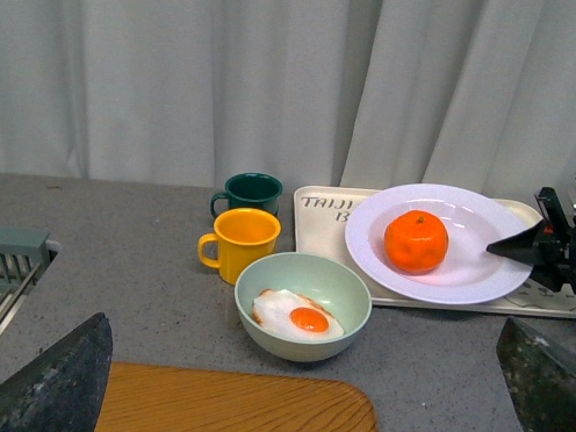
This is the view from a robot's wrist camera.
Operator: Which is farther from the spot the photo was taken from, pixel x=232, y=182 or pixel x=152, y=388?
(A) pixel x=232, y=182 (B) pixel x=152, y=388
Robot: A
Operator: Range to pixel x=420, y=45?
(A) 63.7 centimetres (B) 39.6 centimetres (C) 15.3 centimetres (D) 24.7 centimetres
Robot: A
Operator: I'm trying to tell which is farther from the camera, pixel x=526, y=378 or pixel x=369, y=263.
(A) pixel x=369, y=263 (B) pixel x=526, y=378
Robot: A
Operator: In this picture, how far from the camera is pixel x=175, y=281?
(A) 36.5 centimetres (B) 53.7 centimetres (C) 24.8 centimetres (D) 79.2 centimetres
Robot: B
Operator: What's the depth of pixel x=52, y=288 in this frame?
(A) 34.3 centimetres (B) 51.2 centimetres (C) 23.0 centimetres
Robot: B
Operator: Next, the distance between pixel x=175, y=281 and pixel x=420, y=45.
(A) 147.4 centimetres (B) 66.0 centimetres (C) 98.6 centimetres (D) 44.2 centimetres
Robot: D
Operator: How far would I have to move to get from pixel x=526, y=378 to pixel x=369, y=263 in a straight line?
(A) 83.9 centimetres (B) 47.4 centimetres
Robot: B
